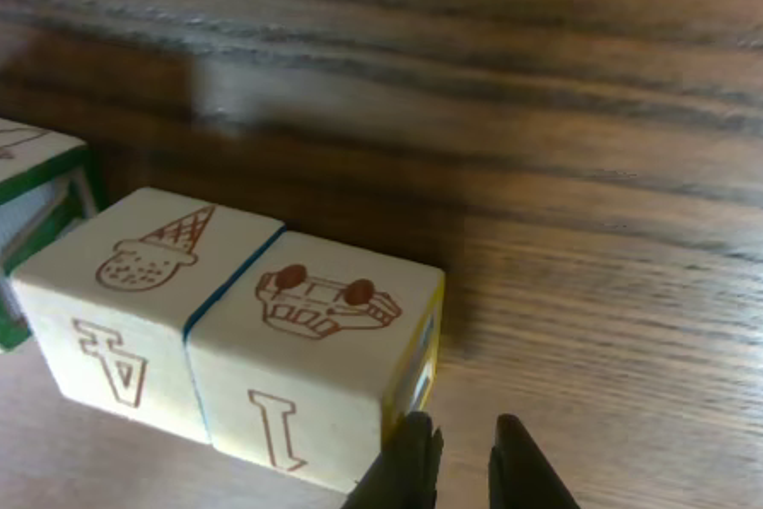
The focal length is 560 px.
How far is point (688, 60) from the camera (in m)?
0.070
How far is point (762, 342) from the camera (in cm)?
8.9
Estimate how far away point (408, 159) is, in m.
0.088
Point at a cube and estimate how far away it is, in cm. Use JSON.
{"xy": [7, 173], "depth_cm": 9.1}
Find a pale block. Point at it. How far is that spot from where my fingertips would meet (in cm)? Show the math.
Where the fingertips would meet: pixel (458, 440), depth ≈ 9.5 cm
Pale block: pixel (116, 287), depth ≈ 8.4 cm
Ahead = object depth - fingertip depth = 8.4 - 9.5 = -1.1 cm
Right of the fingertips ≈ -5.2 cm
Down from the fingertips ≈ -2.7 cm
Total distance = √(ahead² + right² + down²) = √((-1.1)² + (-5.2)² + (-2.7)²) = 6.0 cm
